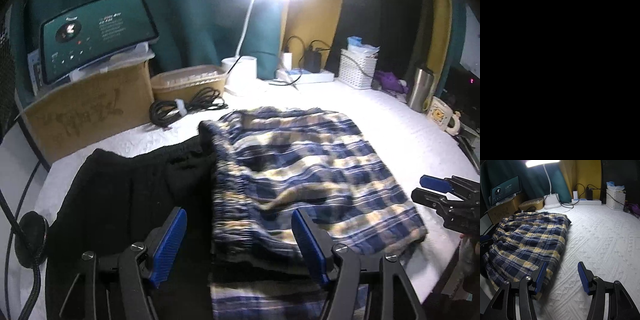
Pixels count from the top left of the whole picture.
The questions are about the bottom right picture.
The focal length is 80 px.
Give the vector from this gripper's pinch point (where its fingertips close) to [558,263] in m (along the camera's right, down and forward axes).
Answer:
(-0.009, 0.006, 0.030)

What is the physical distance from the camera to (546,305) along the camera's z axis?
0.094 m

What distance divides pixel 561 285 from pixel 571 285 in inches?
0.66

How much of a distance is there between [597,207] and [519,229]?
396mm

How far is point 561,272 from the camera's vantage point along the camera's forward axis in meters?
0.141

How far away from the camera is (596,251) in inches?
6.40

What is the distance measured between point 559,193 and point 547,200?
0.084 meters

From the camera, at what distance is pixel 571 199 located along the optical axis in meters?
0.435

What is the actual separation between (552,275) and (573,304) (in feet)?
0.232

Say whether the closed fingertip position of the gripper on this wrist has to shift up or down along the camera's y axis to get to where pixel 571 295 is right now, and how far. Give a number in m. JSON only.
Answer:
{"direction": "down", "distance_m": 0.052}

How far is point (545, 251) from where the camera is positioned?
157mm

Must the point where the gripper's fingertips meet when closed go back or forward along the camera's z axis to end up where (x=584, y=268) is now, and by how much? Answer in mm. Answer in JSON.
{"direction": "back", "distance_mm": 32}

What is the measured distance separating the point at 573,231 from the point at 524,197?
49.6 cm

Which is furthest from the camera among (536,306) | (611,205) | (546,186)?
(546,186)

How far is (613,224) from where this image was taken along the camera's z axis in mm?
231

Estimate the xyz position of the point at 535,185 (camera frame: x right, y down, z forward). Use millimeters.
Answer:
(-163, -355, 383)

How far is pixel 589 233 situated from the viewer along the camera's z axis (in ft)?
0.691

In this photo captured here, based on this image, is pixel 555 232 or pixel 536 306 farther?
pixel 555 232

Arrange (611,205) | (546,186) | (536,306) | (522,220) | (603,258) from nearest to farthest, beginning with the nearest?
1. (536,306)
2. (603,258)
3. (522,220)
4. (611,205)
5. (546,186)

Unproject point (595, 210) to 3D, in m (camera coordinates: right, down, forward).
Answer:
(0.176, -0.154, 0.335)

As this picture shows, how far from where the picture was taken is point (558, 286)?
12.1 centimetres

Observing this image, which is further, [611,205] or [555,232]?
[611,205]

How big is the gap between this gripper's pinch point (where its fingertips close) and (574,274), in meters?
0.033

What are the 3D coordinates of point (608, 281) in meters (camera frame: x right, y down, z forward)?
(0.092, 0.077, 0.107)

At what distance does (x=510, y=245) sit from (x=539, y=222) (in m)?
0.112

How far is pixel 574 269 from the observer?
140mm
